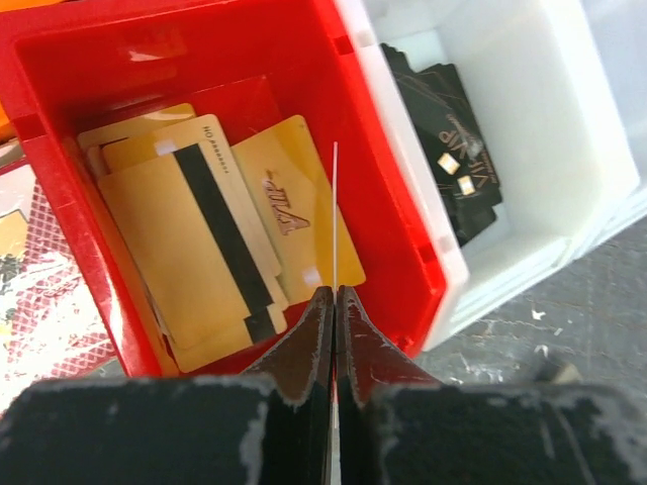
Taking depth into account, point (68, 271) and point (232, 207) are 74 millimeters apart.
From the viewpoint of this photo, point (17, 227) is 180 millimeters away.
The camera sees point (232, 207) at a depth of 213 millimeters.
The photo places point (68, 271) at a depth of 185 millimeters.
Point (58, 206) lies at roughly 134 millimeters from the camera.
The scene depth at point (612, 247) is 322 millimeters.
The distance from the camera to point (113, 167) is 201 millimeters.
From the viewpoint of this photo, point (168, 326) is 202 millimeters away.
